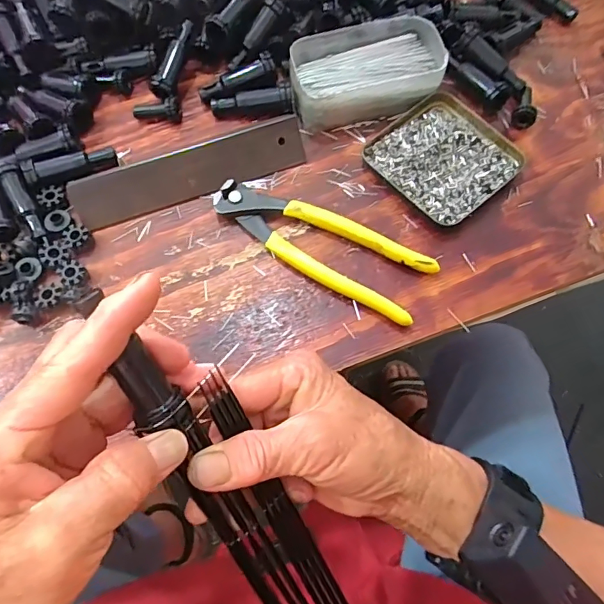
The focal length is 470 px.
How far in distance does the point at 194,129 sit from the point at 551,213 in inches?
11.34

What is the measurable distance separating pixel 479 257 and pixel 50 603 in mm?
313

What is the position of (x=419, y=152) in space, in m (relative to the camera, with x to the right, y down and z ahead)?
(0.091, -0.116, 0.368)

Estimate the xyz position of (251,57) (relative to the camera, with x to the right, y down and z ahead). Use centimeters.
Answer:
(-4.2, -20.4, 39.6)

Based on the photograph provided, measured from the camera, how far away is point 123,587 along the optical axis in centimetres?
46.6

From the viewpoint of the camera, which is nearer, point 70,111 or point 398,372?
point 70,111

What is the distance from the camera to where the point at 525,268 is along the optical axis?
343 mm

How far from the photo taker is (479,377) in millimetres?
535

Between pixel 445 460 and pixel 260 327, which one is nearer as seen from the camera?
pixel 445 460

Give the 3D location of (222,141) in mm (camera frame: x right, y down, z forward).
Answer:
(-59, -120, 356)

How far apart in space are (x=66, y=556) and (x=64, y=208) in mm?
263

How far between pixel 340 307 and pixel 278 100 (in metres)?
0.176

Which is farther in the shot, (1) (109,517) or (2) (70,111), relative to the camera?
(2) (70,111)

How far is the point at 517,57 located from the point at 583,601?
404mm

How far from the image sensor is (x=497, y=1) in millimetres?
416

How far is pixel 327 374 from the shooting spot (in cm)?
25.3

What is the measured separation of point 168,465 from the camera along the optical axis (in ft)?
0.666

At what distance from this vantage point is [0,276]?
0.325m

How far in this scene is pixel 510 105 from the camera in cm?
38.5

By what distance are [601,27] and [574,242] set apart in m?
0.215

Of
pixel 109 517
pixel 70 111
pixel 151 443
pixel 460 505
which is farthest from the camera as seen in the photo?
pixel 70 111

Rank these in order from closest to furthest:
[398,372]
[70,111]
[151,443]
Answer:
[151,443]
[70,111]
[398,372]

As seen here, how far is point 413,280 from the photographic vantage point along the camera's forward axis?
34.0 cm
